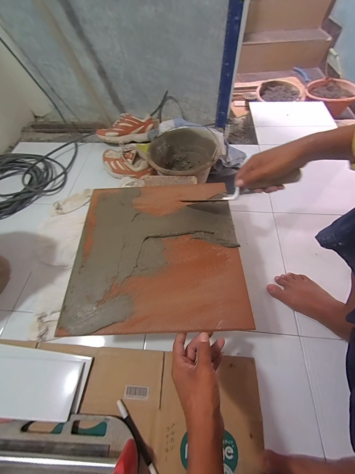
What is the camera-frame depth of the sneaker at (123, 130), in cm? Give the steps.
Edge pixels: (96, 131), (157, 126)
Real span across the line of sight ≈ 28.9 cm
Apparent span = √((157 - 96)² + (131 - 126)²) = 61 px
Focal length ≈ 190 px
Distance = focal length × real span / apparent span = 190 × 28.9 / 61 = 90.0 cm
